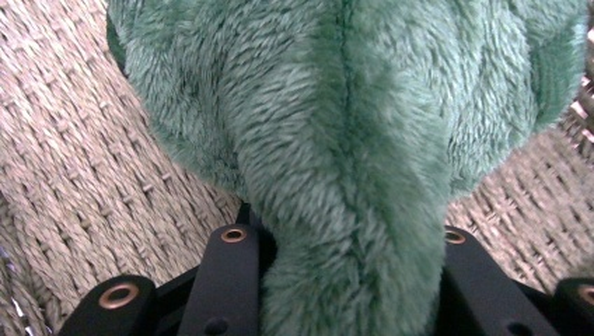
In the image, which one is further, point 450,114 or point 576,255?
point 576,255

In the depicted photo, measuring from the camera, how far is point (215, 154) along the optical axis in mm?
88

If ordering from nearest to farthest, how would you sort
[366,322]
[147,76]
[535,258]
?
[366,322] < [147,76] < [535,258]

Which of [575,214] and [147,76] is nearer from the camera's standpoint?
[147,76]

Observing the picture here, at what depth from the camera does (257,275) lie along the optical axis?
0.214 ft

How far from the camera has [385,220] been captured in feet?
0.21

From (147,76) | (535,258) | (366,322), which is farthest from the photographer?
(535,258)

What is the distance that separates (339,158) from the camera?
0.218 feet

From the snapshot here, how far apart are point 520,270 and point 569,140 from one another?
0.233 ft

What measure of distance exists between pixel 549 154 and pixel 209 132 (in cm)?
16.6

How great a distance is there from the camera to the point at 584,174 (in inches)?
5.93

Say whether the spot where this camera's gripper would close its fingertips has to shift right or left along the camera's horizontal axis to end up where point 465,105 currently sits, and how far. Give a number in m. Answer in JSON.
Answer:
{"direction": "right", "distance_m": 0.035}

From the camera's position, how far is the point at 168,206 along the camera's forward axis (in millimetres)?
148

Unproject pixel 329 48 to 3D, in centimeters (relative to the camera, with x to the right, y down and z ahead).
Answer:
(0.8, -2.8, 7.0)

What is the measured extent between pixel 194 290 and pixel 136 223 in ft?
0.34

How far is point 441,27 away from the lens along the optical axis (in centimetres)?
7.4

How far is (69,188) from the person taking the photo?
0.15 metres

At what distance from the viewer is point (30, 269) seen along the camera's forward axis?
14.0 cm

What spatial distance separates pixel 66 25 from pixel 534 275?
0.887ft

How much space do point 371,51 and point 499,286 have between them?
0.06 m

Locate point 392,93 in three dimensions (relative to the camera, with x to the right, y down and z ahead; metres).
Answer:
(0.022, -0.017, 0.069)

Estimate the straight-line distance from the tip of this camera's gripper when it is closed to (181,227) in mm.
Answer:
76

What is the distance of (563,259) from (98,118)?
24.0 cm

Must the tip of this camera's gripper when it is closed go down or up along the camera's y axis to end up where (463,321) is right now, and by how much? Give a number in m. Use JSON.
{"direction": "down", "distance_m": 0.021}

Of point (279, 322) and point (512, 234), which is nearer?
point (279, 322)

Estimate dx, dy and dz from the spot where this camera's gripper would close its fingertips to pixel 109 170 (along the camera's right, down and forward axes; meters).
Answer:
(-0.102, -0.007, 0.037)

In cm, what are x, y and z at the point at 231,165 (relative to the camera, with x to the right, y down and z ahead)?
(-1.9, -0.1, 8.8)
